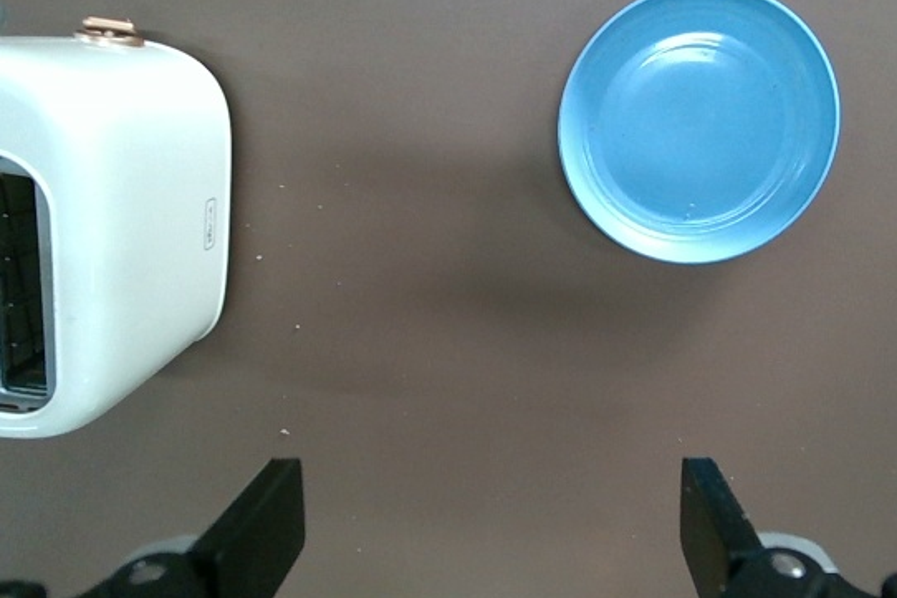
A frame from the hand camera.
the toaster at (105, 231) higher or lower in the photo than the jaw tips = Higher.
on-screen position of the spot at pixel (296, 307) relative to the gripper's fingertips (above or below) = Above.
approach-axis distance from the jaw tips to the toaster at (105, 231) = 18.6 cm.
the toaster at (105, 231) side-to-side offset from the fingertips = Left: 22.4 cm.
